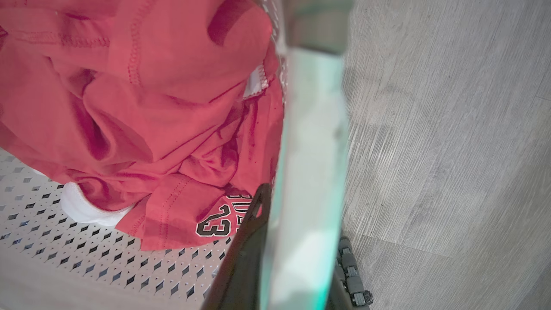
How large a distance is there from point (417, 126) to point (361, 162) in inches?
4.31

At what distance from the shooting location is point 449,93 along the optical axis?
33.6cm

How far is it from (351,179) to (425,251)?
21.9 cm

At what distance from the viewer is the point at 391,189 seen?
1.294ft

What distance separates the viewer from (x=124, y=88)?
0.124m

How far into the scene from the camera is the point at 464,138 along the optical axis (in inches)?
13.72

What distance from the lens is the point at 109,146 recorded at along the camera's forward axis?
142 mm

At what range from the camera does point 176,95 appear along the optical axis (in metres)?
0.120

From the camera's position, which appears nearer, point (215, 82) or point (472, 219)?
point (215, 82)

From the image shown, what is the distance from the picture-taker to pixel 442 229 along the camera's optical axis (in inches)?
15.71

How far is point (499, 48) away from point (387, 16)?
0.603 feet

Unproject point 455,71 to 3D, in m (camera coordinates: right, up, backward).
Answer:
(0.292, 0.132, -0.328)

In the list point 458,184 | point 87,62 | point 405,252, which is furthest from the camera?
point 405,252

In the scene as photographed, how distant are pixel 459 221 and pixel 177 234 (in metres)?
0.489

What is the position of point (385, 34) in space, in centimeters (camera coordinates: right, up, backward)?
(17.9, 19.1, -33.3)

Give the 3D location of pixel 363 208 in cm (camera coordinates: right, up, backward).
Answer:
(17.4, -10.6, -41.1)

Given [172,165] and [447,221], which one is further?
[447,221]

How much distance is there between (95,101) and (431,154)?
1.492 feet

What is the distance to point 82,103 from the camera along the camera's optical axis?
0.135 m

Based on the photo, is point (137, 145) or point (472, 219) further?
point (472, 219)

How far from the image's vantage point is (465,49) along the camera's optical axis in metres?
0.319

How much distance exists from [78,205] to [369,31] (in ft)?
1.393

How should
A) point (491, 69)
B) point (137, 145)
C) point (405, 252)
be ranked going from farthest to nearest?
point (405, 252) → point (491, 69) → point (137, 145)
